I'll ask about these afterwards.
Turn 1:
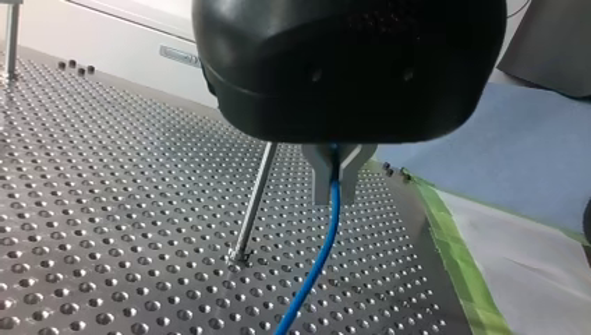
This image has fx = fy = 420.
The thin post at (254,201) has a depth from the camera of 315 millimeters.
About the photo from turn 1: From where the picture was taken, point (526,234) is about 636 millimeters away.
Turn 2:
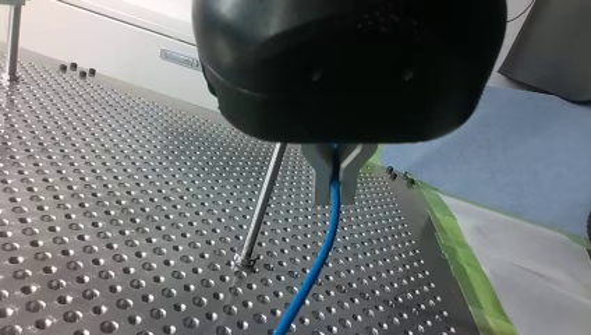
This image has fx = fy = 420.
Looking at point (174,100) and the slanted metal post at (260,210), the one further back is point (174,100).
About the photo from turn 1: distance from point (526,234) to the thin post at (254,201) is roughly 496 millimeters
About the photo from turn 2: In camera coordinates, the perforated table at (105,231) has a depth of 306 millimeters.
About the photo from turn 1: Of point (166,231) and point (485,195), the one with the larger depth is point (485,195).
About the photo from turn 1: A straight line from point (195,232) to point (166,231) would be 23 millimeters long.
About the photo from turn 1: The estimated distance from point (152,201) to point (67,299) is 136 millimeters.
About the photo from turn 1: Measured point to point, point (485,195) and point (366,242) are 522 millimeters apart.
